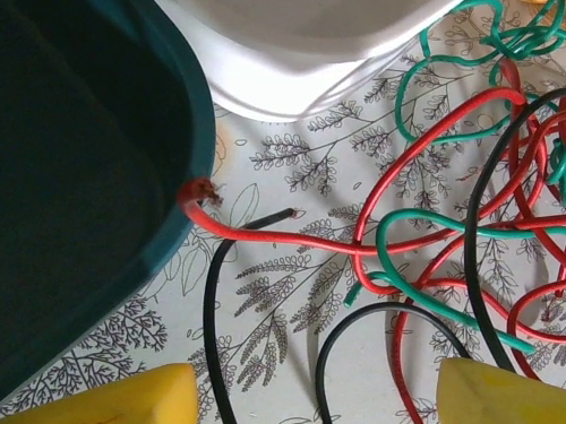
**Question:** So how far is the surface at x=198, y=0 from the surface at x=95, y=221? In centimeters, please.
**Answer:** 8.2 centimeters

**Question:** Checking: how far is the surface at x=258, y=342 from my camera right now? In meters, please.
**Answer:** 0.157 meters

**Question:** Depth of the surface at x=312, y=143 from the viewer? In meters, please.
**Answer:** 0.186 meters

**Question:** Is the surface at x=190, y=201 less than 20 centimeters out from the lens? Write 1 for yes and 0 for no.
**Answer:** 1

